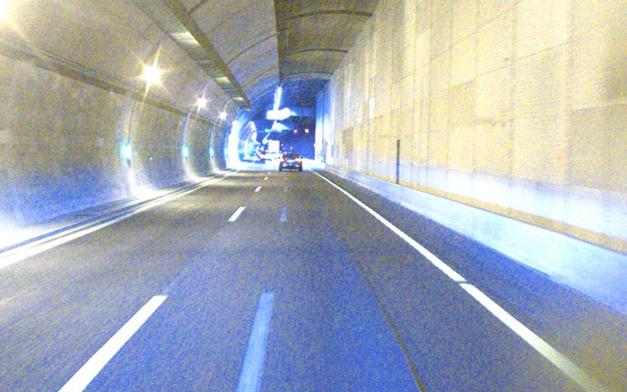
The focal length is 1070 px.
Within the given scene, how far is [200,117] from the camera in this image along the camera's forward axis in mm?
60045

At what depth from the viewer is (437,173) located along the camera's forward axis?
1165 inches

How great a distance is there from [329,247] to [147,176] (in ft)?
73.4

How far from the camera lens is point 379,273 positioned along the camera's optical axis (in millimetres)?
13291

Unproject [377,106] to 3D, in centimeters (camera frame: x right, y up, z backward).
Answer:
(304, 403, -5010)

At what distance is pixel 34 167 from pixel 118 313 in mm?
12745

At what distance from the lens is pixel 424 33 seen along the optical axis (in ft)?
109

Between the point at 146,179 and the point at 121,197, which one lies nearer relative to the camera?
the point at 121,197

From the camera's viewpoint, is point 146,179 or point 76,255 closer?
point 76,255

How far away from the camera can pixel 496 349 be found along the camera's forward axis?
26.9ft

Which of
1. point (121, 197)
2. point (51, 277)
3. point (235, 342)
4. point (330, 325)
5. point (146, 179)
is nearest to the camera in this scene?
point (235, 342)

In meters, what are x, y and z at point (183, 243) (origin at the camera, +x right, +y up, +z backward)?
(-2.15, -0.74, -17.77)

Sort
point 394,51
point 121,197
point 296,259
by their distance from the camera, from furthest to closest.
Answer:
1. point 394,51
2. point 121,197
3. point 296,259

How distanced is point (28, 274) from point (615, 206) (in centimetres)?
729

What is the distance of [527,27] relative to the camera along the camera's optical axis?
18.5 meters

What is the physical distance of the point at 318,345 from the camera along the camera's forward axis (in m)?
8.45

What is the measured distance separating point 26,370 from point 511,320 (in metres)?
4.39

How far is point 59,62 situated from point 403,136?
1837cm

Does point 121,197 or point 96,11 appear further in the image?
point 121,197

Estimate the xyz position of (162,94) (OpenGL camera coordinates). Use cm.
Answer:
(-579, 371, -4063)

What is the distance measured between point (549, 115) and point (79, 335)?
387 inches

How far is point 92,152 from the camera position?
28567mm

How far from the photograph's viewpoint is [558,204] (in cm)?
1607
